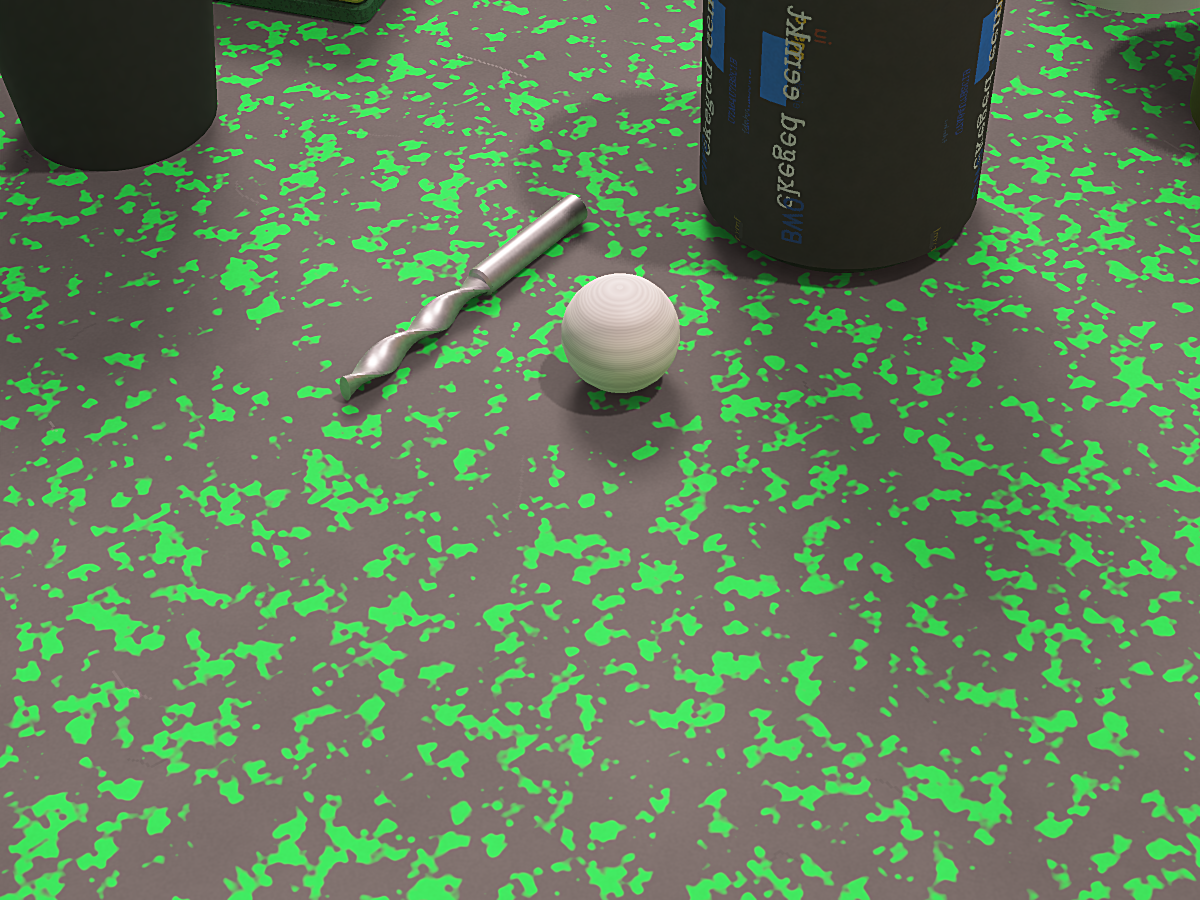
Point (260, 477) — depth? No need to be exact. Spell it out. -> four hundred fourteen millimetres
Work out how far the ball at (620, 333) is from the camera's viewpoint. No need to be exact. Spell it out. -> four hundred thirteen millimetres
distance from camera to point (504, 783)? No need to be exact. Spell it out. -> three hundred fifty-eight millimetres
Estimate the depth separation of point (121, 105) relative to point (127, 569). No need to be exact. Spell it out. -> eighty millimetres
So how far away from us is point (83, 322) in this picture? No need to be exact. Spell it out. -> four hundred fifty-one millimetres
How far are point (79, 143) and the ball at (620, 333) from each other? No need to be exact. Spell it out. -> one hundred fifty-nine millimetres
